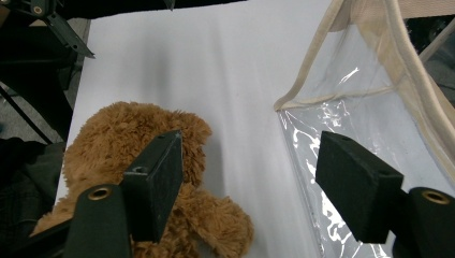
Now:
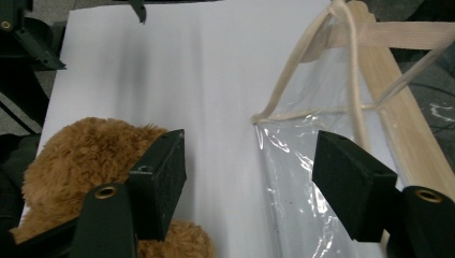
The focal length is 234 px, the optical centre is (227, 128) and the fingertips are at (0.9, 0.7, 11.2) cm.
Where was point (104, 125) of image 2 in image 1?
[138, 106]
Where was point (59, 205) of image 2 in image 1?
[104, 175]
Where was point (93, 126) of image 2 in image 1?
[129, 106]
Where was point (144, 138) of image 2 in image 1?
[176, 118]
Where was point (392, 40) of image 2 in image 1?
[414, 10]
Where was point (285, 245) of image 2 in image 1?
[322, 227]
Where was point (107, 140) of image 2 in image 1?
[144, 117]
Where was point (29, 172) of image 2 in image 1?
[69, 152]
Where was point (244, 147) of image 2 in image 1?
[269, 133]
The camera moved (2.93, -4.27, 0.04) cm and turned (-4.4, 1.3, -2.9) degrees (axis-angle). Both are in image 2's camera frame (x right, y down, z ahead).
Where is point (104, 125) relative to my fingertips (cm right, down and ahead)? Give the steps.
In image 1: (138, 106)
Lens distortion: small
Corrected for the turn = (138, 106) rotated by (4.4, -1.3, 2.9) degrees = (133, 83)
Parallax in y = 83 − 125 = -42 px
Pixels from centre = 83 − 128 = -45 px
Depth = (focal length × move down − pixels from centre × move ahead) ÷ parallax = (234 × (-4.27) − (-45) × 0.04) ÷ (-42) = (-999.18 − (-1.8)) ÷ (-42) = -997.38 ÷ (-42) = 23.7 cm
Right of the camera = (x − centre x) × depth ÷ focal length = (104 − 227) × 23.7 ÷ 234 = -12.5 cm
Down from the camera = (y − centre y) × depth ÷ focal length = (125 − 128) × 23.7 ÷ 234 = -0.3 cm
From the fingertips = (right, down, depth) − fingertips = (-12.5, -0.3, 23.7) − (0.9, 0.7, 11.2) = (-13.4, -1.0, 12.5) cm
Would the fingertips close on that exact spot? no
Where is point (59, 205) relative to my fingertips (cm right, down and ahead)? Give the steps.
In image 1: (104, 175)
Lens distortion: small
Corrected for the turn = (104, 175) rotated by (4.4, -1.3, 2.9) degrees = (97, 151)
Parallax in y = 151 − 205 = -54 px
Pixels from centre = 151 − 128 = 23 px
Depth = (focal length × move down − pixels from centre × move ahead) ÷ parallax = (234 × (-4.27) − 23 × 0.04) ÷ (-54) = (-999.18 − 0.92) ÷ (-54) = -1000.1 ÷ (-54) = 18.5 cm
Right of the camera = (x − centre x) × depth ÷ focal length = (59 − 227) × 18.5 ÷ 234 = -13.3 cm
Down from the camera = (y − centre y) × depth ÷ focal length = (205 − 128) × 18.5 ÷ 234 = 6.1 cm
From the fingertips = (right, down, depth) − fingertips = (-13.3, 6.1, 18.5) − (0.9, 0.7, 11.2) = (-14.2, 5.4, 7.3) cm
Would the fingertips close on that exact spot? no
